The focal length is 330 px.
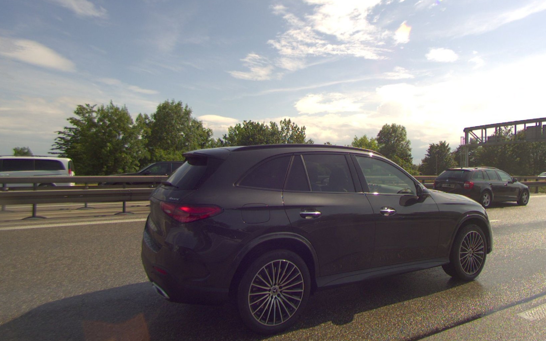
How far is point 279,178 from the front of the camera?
4285 mm

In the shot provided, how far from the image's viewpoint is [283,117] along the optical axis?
4184cm

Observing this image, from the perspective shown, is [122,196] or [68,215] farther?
[68,215]

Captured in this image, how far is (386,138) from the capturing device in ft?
163

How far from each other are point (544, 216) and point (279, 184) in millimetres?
9551

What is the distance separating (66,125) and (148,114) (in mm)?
9334

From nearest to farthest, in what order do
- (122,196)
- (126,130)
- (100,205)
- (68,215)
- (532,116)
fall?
1. (122,196)
2. (68,215)
3. (100,205)
4. (126,130)
5. (532,116)

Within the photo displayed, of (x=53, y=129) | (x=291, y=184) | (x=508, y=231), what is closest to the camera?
(x=291, y=184)

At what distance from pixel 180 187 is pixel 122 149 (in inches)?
1311

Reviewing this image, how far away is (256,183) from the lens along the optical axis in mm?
3522

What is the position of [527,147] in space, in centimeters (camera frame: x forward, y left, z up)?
(6345, -5183, 441)

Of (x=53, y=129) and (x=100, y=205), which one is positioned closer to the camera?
(x=100, y=205)

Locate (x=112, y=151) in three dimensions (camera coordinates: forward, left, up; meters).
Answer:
(32.63, 15.42, 1.83)

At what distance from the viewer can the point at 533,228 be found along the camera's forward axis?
7593 millimetres

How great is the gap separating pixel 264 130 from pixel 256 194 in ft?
114

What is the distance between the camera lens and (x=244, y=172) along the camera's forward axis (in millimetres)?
2966

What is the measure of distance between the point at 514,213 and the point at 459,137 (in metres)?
46.2

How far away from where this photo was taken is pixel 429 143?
66531 millimetres

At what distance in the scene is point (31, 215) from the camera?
8.50 meters

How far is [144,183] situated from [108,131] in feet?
106

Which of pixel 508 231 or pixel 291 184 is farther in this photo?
pixel 508 231

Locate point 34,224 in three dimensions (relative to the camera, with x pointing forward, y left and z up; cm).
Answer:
(744, 515, -111)

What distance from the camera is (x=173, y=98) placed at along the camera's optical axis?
39.2 m
